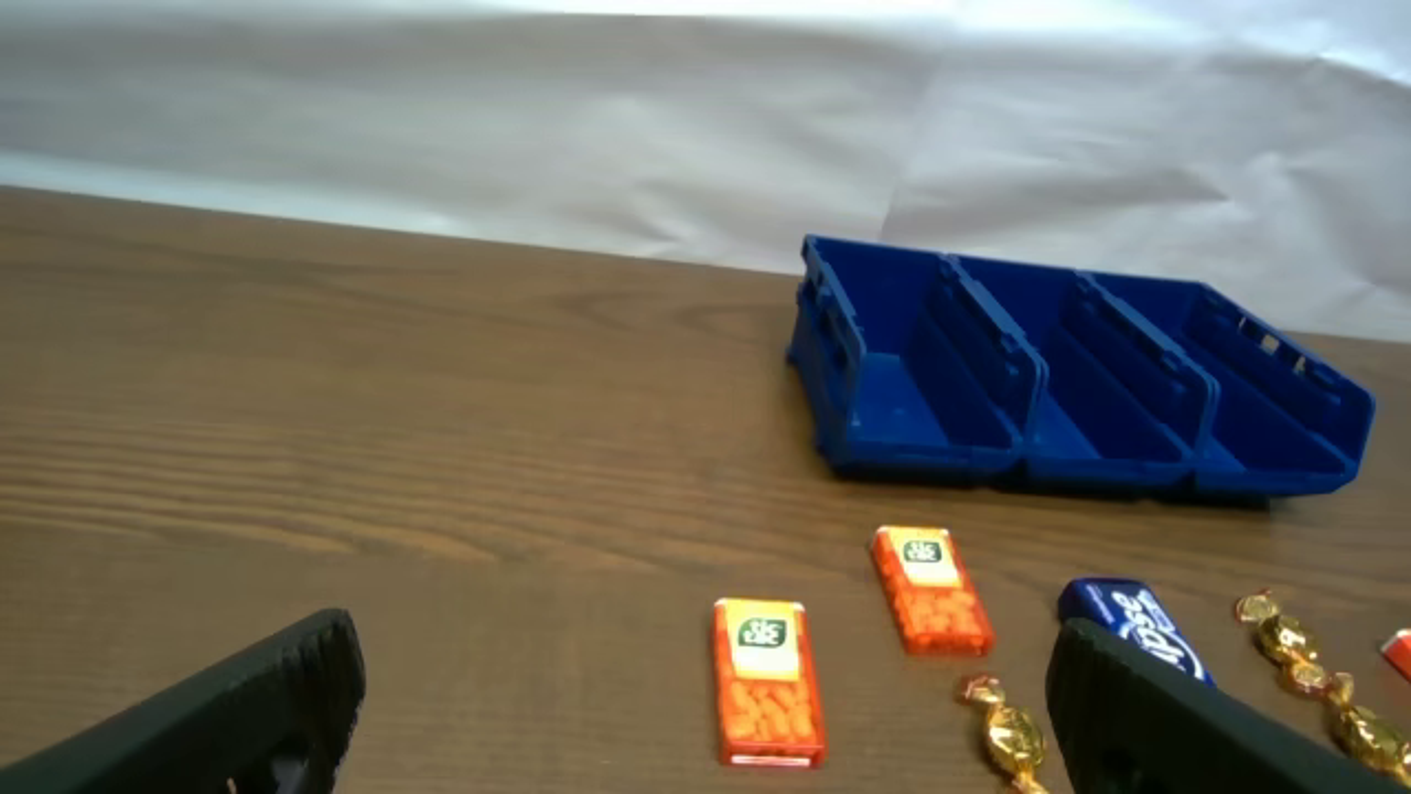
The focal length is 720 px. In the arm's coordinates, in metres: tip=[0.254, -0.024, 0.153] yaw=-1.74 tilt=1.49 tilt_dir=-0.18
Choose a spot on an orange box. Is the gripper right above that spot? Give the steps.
Orange box: pixel (766, 684)
Spot straight below the gripper: below the picture
Error right in the picture ≈ 0.043 m
Error up in the picture ≈ 0.108 m
Picture right, in the arm's axes = (cos(yaw), sin(yaw)) = (cos(-1.74), sin(-1.74)) = (-0.168, -0.986)
Picture up, in the arm's axes = (-sin(yaw), cos(yaw)) = (0.986, -0.168)
Move = error right * picture right + error up * picture up = 0.043 * (-0.168, -0.986) + 0.108 * (0.986, -0.168) = (0.099, -0.061) m
Target = tip + move = (0.254, -0.024) + (0.099, -0.061) = (0.353, -0.085) m
Length of the move = sqrt(0.099^2 + (-0.061)^2) = 0.116 m
Lined up (within 0.02 m)? 0.116 >= 0.02, so no
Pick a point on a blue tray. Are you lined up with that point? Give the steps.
Blue tray: pixel (997, 371)
Spot straight below the gripper: below the picture
Error right in the picture ≈ 0.166 m
Error up in the picture ≈ 0.288 m
Picture right, in the arm's axes = (cos(yaw), sin(yaw)) = (cos(-1.74), sin(-1.74)) = (-0.168, -0.986)
Picture up, in the arm's axes = (-sin(yaw), cos(yaw)) = (0.986, -0.168)
Move = error right * picture right + error up * picture up = 0.166 * (-0.168, -0.986) + 0.288 * (0.986, -0.168) = (0.256, -0.212) m
Target = tip + move = (0.254, -0.024) + (0.256, -0.212) = (0.510, -0.236) m
Length of the move = sqrt(0.256^2 + (-0.212)^2) = 0.332 m
Lined up (within 0.02 m)? 0.332 >= 0.02, so no
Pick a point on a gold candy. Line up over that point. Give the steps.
Gold candy: pixel (1010, 728)
Spot straight below the gripper: below the picture
Error right in the picture ≈ 0.136 m
Error up in the picture ≈ 0.104 m
Picture right, in the arm's axes = (cos(yaw), sin(yaw)) = (cos(-1.74), sin(-1.74)) = (-0.168, -0.986)
Picture up, in the arm's axes = (-sin(yaw), cos(yaw)) = (0.986, -0.168)
Move = error right * picture right + error up * picture up = 0.136 * (-0.168, -0.986) + 0.104 * (0.986, -0.168) = (0.080, -0.152) m
Target = tip + move = (0.254, -0.024) + (0.080, -0.152) = (0.334, -0.176) m
Length of the move = sqrt(0.080^2 + (-0.152)^2) = 0.172 m
Already lined up (within 0.02 m)? 0.172 >= 0.02, so no
